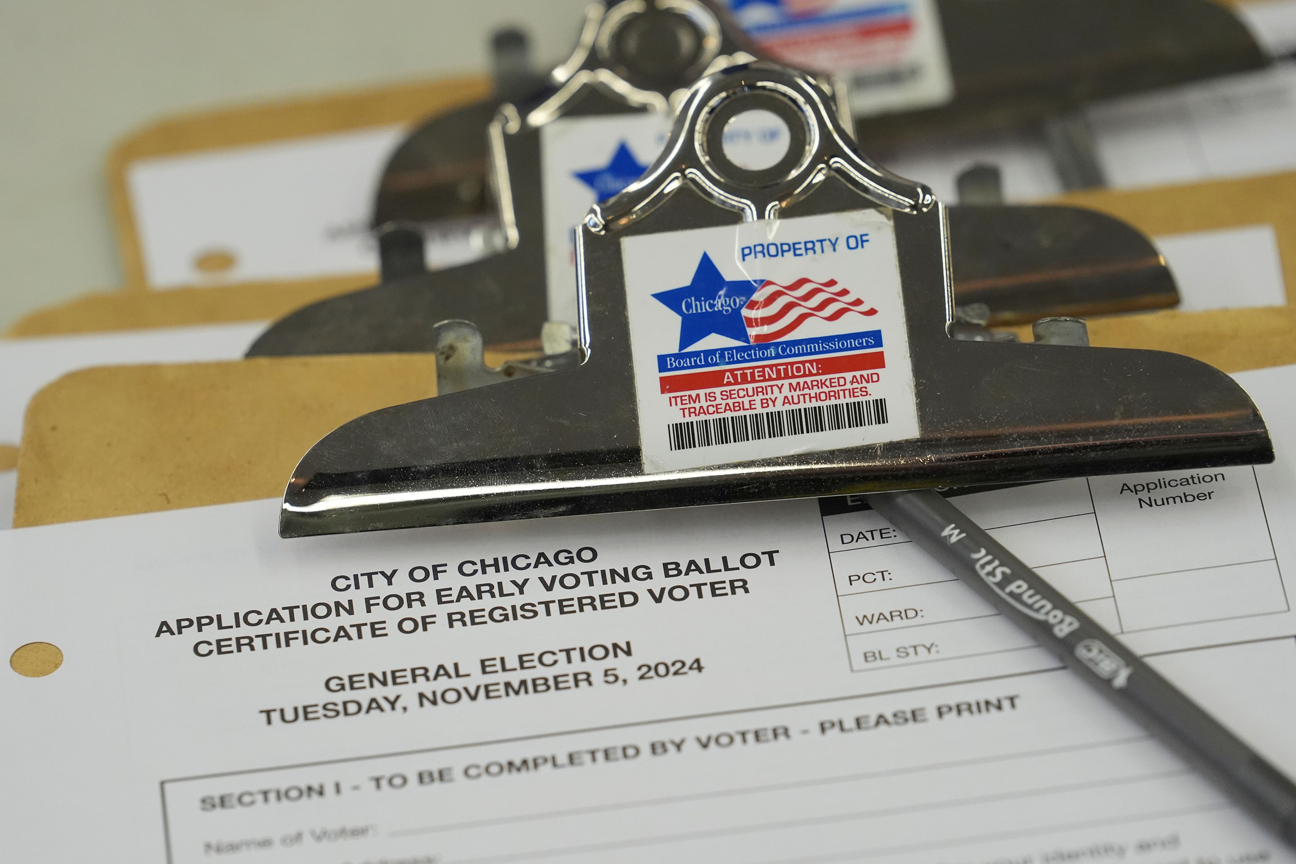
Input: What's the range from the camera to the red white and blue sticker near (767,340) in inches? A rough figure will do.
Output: The red white and blue sticker near (767,340) sits about 11 inches away.
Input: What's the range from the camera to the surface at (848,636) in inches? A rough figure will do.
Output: The surface at (848,636) sits about 11 inches away.
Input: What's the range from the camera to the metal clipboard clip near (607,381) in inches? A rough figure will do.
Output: The metal clipboard clip near (607,381) sits about 11 inches away.
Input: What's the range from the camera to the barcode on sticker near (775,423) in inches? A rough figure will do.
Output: The barcode on sticker near (775,423) sits about 11 inches away.
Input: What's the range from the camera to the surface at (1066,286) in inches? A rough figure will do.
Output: The surface at (1066,286) sits about 13 inches away.
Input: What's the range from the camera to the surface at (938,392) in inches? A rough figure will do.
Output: The surface at (938,392) sits about 11 inches away.
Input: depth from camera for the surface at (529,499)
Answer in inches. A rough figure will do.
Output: Estimated at 11 inches.
